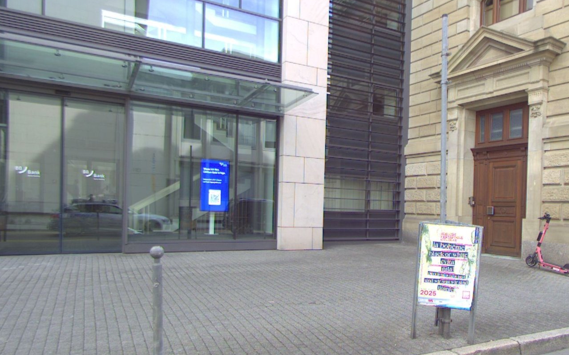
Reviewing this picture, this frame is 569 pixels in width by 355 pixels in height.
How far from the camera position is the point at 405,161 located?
13905mm

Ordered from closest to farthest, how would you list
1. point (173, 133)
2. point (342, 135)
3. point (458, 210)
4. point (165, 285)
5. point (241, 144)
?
1. point (165, 285)
2. point (458, 210)
3. point (342, 135)
4. point (173, 133)
5. point (241, 144)

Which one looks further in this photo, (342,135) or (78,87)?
(342,135)

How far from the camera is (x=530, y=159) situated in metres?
9.89

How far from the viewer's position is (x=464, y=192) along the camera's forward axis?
12029 millimetres

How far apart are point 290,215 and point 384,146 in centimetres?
434

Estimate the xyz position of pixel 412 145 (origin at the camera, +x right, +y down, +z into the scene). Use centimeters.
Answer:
(403, -97, 1354)

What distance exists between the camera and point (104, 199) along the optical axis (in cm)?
1022

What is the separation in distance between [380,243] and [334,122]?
3.74 m

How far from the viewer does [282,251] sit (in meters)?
10.4

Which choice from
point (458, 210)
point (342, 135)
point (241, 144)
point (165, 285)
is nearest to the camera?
point (165, 285)

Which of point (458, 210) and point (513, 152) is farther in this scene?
point (458, 210)

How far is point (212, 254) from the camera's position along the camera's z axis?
9.80 metres

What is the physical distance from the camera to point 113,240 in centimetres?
1018

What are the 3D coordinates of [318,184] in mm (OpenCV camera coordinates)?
(931, 181, 11748)

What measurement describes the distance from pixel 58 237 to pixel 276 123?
217 inches

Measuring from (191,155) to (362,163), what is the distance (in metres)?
19.1

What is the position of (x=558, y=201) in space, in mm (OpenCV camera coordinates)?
(6267, 511, 9334)

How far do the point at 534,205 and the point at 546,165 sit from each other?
37.2 inches

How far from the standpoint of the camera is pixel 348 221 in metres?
13.3

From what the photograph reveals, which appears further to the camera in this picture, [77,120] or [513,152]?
[77,120]

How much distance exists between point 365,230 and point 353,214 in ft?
2.19

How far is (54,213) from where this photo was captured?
9865 mm
